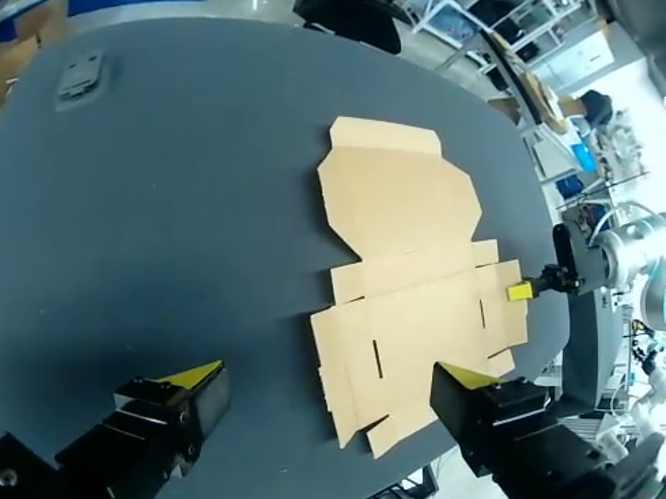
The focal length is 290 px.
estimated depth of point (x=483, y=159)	0.515 m.
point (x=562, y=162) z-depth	2.578 m.
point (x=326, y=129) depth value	0.345 m.
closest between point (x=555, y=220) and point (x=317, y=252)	Point (x=317, y=252).
